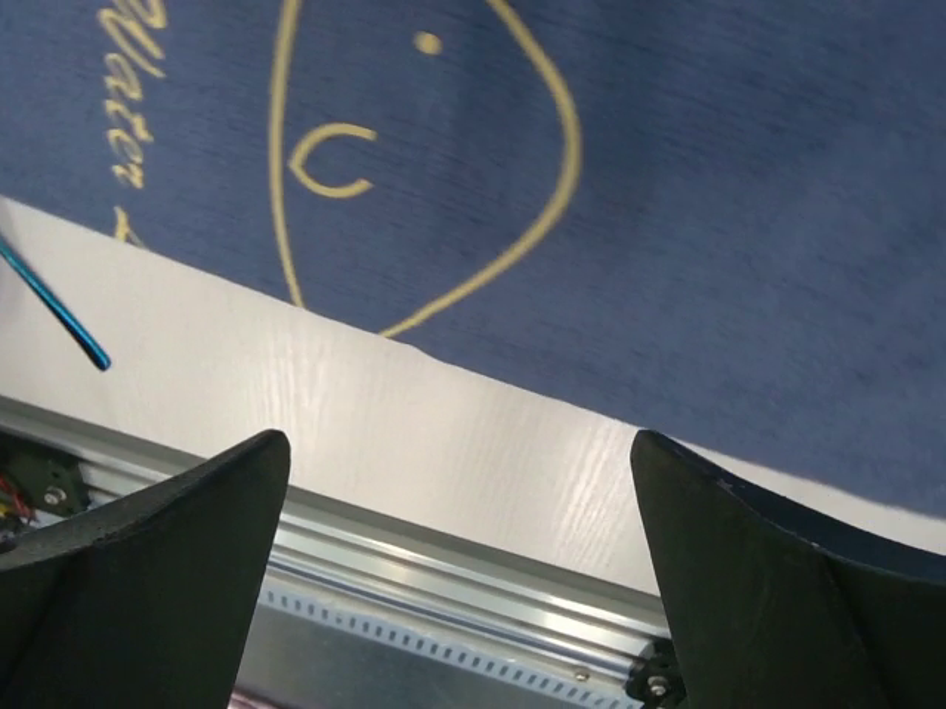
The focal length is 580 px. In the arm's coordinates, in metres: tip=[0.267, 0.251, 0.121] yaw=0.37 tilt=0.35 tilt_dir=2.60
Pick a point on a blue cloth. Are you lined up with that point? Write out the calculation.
Blue cloth: pixel (730, 291)
Where the gripper would land: (517, 269)
Error right in the image ~ 0.082 m
Error up in the image ~ 0.000 m
Image right, in the arm's axes = (cos(yaw), sin(yaw)) = (cos(0.37), sin(0.37)) = (0.932, 0.362)
Image up, in the arm's axes = (-sin(yaw), cos(yaw)) = (-0.362, 0.932)
Move = error right * image right + error up * image up = 0.082 * (0.932, 0.362) + 0.000 * (-0.362, 0.932) = (0.076, 0.030) m
Goal = tip + move = (0.267, 0.251) + (0.076, 0.030) = (0.343, 0.281) m
Distance to move = sqrt(0.076**2 + 0.030**2) = 0.082 m
Lined up (within 0.02 m)? 0.082 >= 0.02, so no
